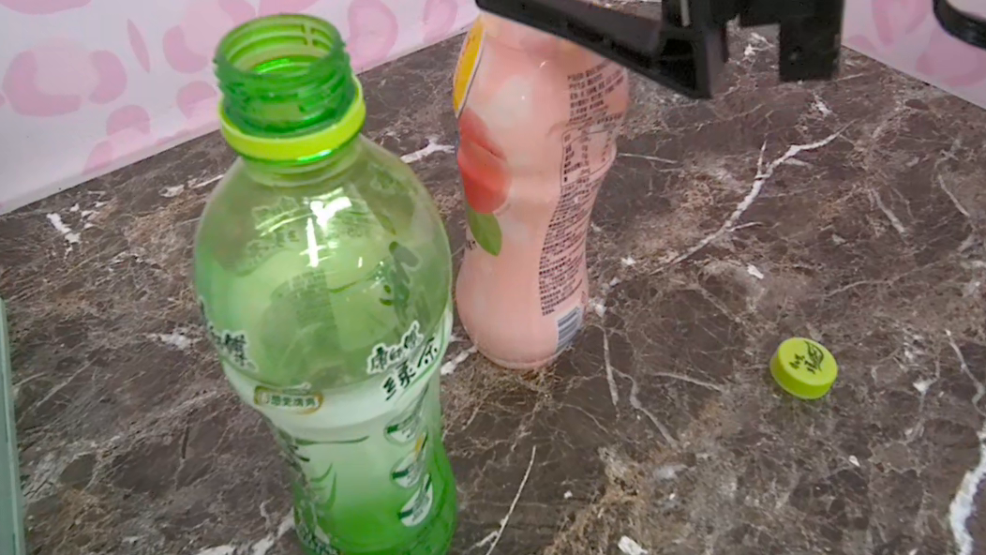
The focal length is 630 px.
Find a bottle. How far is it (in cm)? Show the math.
Position in the image: (322, 249)
Opposite edges: (202, 310), (450, 305)
Apparent size = √((450 - 202)² + (310 - 305)²) = 248 px
Physical size ≈ 5.9 cm
Distance = focal length · physical size / apparent size = 630 · 5.9 / 248 = 15.0 cm
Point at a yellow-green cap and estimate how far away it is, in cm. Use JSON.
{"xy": [803, 367], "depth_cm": 33.0}
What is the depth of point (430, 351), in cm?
16.7
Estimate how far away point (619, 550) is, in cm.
27.9
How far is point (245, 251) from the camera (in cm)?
14.0
